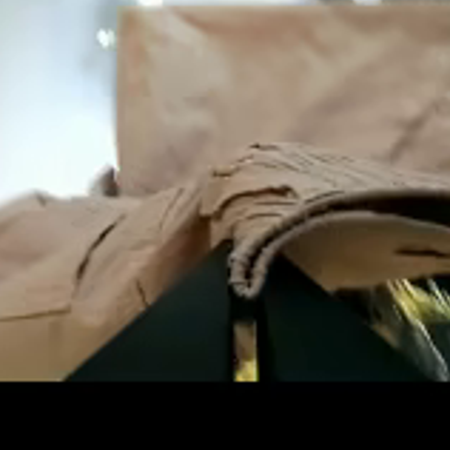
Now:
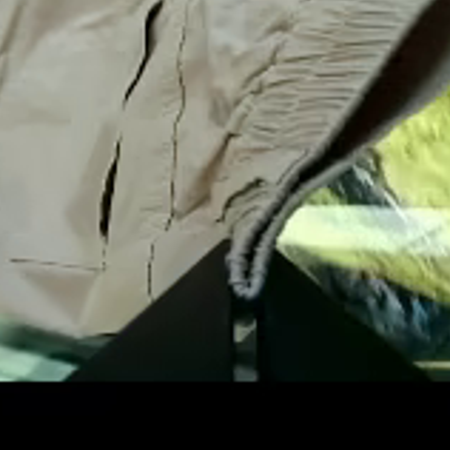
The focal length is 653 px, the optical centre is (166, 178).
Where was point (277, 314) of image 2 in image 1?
on the gripper
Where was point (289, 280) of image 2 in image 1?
on the gripper
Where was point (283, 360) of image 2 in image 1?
on the gripper
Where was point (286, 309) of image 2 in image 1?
on the gripper
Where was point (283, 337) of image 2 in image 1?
on the gripper
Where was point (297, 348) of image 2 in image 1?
on the gripper
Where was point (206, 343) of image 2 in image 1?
on the gripper
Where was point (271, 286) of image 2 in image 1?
on the gripper
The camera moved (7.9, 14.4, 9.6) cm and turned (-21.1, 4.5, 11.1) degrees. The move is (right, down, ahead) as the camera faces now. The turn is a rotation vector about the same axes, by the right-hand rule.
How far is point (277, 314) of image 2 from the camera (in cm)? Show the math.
Match in image 1: it moves with the camera, so can't triangulate
Estimated depth ≈ 12.4 cm
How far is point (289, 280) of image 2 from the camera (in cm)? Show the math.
Match in image 1: it moves with the camera, so can't triangulate
Estimated depth ≈ 13.7 cm
